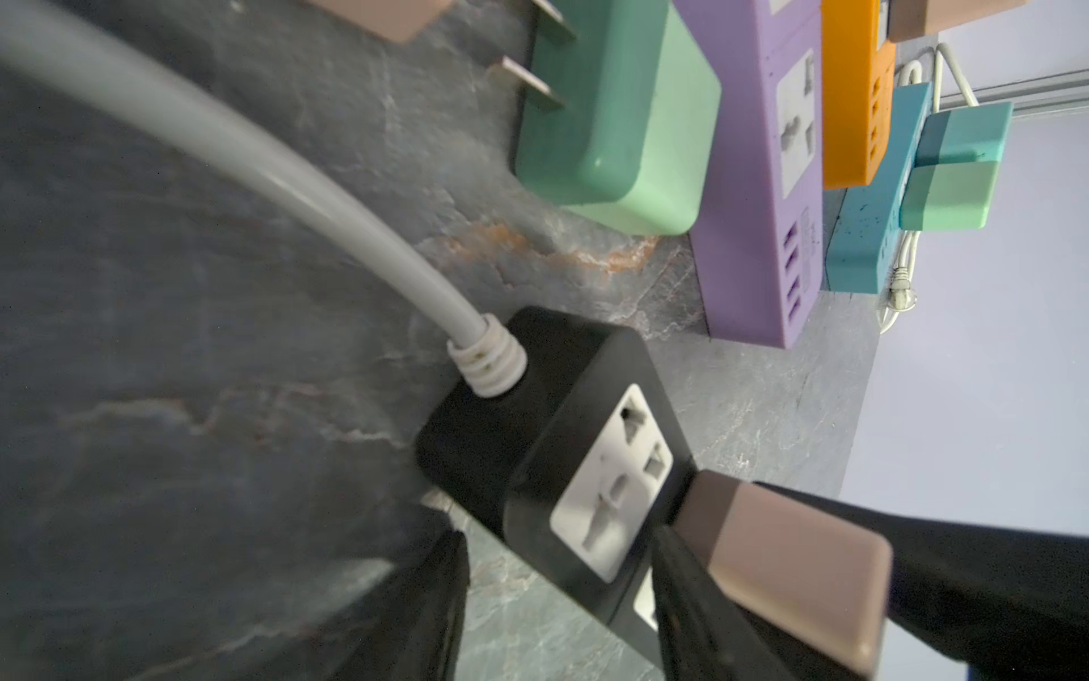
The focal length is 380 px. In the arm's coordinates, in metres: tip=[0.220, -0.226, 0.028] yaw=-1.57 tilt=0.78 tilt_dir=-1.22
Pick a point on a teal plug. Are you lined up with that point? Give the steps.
Teal plug: at (618, 131)
Spot straight below the gripper: (547, 555)
Offset right in the image ~ 0.011 m
Offset up in the image ~ 0.091 m
Image right, in the arm's axes = (cos(yaw), sin(yaw)) = (cos(-1.57), sin(-1.57)) = (0.001, -1.000)
Image up, in the arm's axes = (-sin(yaw), cos(yaw)) = (1.000, 0.001)
Move = offset right * image right + offset up * image up = 0.011 * (0.001, -1.000) + 0.091 * (1.000, 0.001) = (0.091, -0.011) m
Target = tip + move = (0.220, -0.226) + (0.091, -0.011) = (0.311, -0.237) m
Length of the move = sqrt(0.091**2 + (-0.011)**2) = 0.092 m
Lined up (within 0.02 m)? 0.092 >= 0.02, so no
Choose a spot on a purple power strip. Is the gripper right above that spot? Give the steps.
Purple power strip: at (758, 235)
Spot straight below the gripper: (547, 555)
Offset right in the image ~ 0.091 m
Offset up in the image ~ 0.073 m
Image right, in the arm's axes = (cos(yaw), sin(yaw)) = (cos(-1.57), sin(-1.57)) = (0.001, -1.000)
Image up, in the arm's axes = (-sin(yaw), cos(yaw)) = (1.000, 0.001)
Move = offset right * image right + offset up * image up = 0.091 * (0.001, -1.000) + 0.073 * (1.000, 0.001) = (0.073, -0.091) m
Target = tip + move = (0.220, -0.226) + (0.073, -0.091) = (0.293, -0.317) m
Length of the move = sqrt(0.073**2 + (-0.091)**2) = 0.117 m
Lined up (within 0.02 m)? 0.117 >= 0.02, so no
